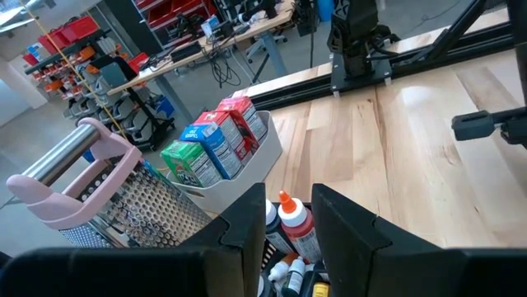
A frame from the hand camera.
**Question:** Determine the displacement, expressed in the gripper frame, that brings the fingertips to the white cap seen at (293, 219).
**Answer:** 1.7 cm right, 10.0 cm down, 13.3 cm forward

